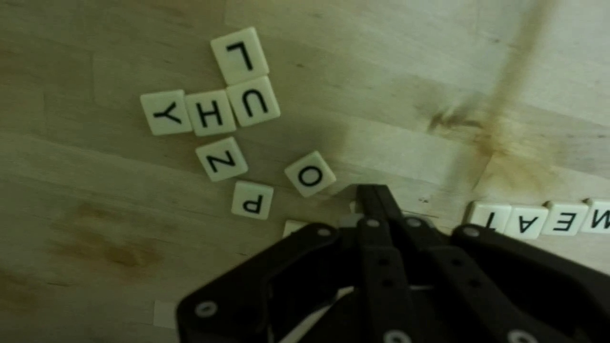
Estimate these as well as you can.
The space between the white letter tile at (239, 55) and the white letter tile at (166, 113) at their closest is 1.9 centimetres.
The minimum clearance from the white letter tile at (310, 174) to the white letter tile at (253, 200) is 1.0 centimetres.
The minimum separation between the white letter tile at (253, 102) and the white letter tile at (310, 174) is 2.4 centimetres.
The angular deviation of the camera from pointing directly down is 27 deg.
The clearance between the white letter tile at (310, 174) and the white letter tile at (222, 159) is 1.8 centimetres.
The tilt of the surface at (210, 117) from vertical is 89 deg.
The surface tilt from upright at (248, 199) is 90 deg.
